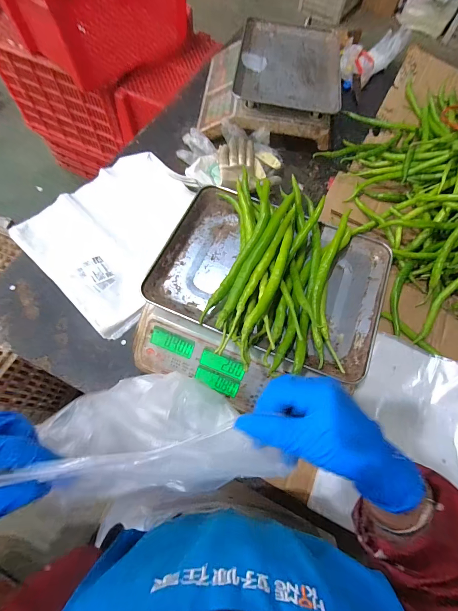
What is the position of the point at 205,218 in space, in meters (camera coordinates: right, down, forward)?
(-0.040, -0.144, 0.494)

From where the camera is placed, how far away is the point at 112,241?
0.579 m

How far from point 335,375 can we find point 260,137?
55.7 cm

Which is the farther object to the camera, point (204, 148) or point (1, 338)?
point (204, 148)

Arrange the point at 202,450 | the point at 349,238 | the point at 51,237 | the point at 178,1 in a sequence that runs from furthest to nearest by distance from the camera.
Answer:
the point at 178,1 > the point at 51,237 > the point at 349,238 > the point at 202,450

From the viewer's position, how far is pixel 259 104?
664mm

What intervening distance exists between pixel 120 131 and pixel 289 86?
32.68 inches

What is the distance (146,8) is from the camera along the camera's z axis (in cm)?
100.5

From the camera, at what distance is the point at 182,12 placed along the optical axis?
3.586ft

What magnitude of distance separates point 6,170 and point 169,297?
1.768 m

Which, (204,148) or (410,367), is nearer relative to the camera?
(410,367)

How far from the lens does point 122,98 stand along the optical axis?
1105 millimetres

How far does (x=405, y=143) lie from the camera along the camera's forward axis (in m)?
0.717

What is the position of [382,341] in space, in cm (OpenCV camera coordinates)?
(26.5, 6.2, 51.5)

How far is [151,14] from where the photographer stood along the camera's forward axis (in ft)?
3.369

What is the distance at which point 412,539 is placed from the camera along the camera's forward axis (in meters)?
0.239

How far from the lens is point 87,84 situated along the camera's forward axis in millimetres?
1062

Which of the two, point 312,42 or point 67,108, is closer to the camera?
point 312,42

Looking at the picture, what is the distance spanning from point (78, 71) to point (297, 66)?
770mm

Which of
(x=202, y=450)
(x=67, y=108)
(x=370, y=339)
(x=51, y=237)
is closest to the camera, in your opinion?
(x=202, y=450)

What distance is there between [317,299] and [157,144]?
544 millimetres

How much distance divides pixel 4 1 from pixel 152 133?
2.772 ft

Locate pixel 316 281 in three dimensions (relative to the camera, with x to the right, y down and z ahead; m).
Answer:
(0.125, -0.034, 0.425)
